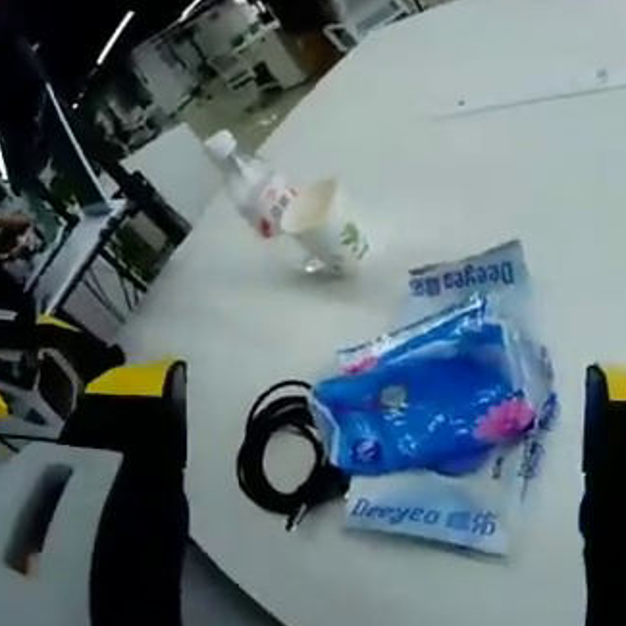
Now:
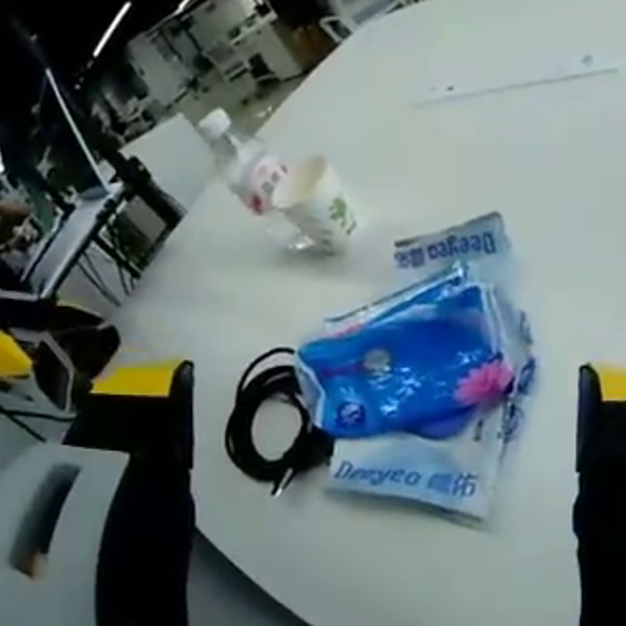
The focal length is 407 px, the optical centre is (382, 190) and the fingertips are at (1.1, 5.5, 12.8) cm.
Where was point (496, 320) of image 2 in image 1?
[517, 357]
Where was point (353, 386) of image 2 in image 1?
[368, 422]
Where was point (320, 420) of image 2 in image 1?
[335, 457]
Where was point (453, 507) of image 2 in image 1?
[473, 545]
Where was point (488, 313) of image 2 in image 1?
[509, 349]
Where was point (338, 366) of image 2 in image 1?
[353, 403]
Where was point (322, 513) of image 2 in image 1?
[339, 549]
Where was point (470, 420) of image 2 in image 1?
[489, 458]
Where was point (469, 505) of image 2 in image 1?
[489, 543]
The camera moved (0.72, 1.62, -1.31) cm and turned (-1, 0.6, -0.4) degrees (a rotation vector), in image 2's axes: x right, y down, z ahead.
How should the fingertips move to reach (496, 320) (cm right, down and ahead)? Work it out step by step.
In image 1: (517, 357)
Lens distortion: too large to triangulate
Depth by eye ≈ 22.4 cm
Right of the camera ≈ 6.7 cm
Down from the camera ≈ 7.6 cm
Offset = (right, down, depth) - fingertips = (6.7, 7.6, 22.4) - (1.1, 5.5, 12.8) = (5.6, 2.1, 9.6) cm
Would closing now pinch that exact spot? no
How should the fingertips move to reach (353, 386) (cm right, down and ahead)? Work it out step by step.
In image 1: (368, 422)
Lens distortion: too large to triangulate
Depth by eye ≈ 24.9 cm
Right of the camera ≈ -1.9 cm
Down from the camera ≈ 13.0 cm
Offset = (right, down, depth) - fingertips = (-1.9, 13.0, 24.9) - (1.1, 5.5, 12.8) = (-3.0, 7.5, 12.1) cm
Would closing now pinch that exact spot? no
